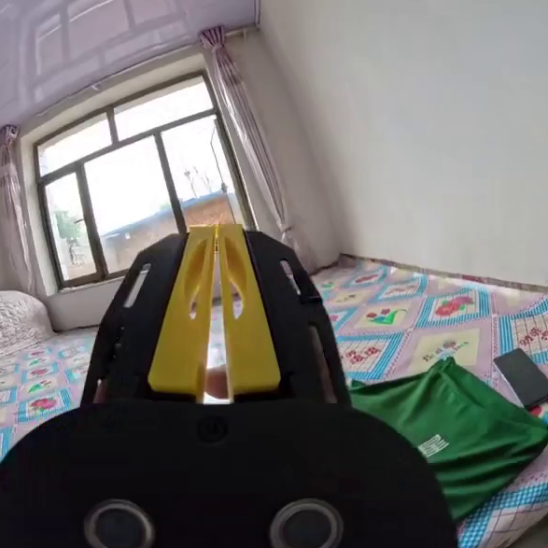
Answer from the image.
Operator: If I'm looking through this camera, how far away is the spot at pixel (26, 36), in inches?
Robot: 31.4 inches
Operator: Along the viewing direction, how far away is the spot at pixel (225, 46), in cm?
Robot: 176.7 centimetres
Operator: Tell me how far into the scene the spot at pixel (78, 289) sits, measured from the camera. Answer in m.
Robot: 2.080 metres
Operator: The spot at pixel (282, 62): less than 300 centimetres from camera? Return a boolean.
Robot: true
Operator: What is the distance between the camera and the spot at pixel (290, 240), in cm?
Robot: 212.9 centimetres
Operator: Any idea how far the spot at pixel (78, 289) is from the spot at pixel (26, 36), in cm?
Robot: 231.3 centimetres
